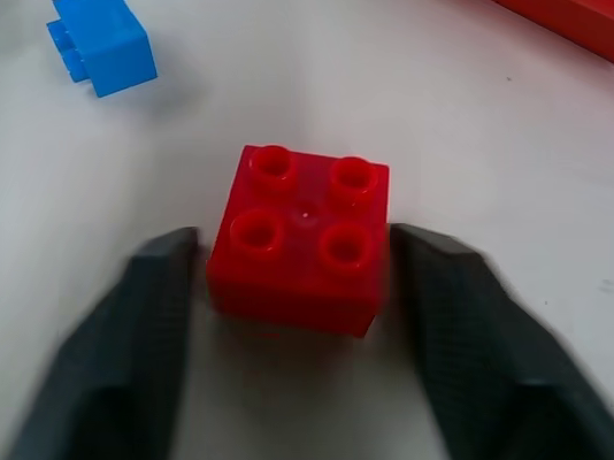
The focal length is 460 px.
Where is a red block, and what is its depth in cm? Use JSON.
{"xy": [298, 257], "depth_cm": 8.3}
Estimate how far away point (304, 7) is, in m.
0.16
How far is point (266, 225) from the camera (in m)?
0.09
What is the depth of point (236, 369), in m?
0.09
